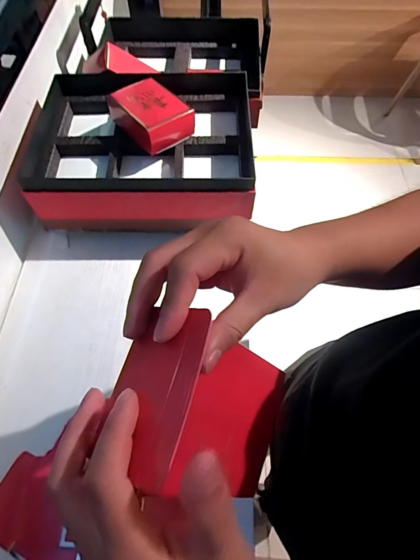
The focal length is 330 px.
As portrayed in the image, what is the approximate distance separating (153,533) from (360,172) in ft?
7.100

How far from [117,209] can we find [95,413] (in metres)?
0.415

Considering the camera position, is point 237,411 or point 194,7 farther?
point 194,7

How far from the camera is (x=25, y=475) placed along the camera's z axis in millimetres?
432

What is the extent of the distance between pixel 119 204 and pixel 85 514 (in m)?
0.455

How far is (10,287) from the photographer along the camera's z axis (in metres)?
0.547

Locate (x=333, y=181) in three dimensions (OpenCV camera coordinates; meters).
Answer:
(0.756, -0.601, 2.019)

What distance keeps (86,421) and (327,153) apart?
208.0 centimetres

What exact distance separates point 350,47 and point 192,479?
99.97 inches

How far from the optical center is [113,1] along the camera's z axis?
102.9 centimetres

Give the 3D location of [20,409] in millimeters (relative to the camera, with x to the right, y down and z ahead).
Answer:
(-269, 184, 470)

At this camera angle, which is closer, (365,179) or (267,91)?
(365,179)

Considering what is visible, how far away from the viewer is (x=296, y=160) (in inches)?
75.56

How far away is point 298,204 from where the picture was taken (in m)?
2.163

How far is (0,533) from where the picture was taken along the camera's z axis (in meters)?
0.404

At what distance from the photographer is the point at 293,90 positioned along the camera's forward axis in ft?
7.445

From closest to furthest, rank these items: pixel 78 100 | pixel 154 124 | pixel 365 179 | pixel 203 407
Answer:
pixel 203 407 < pixel 154 124 < pixel 78 100 < pixel 365 179

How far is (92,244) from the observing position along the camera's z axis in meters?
0.601

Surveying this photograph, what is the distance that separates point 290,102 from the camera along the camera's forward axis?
208.5 centimetres

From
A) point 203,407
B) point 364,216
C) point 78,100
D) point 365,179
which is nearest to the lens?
point 203,407

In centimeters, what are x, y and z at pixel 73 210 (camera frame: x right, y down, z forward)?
(-22.1, -11.3, 53.7)

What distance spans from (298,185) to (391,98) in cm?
94.7
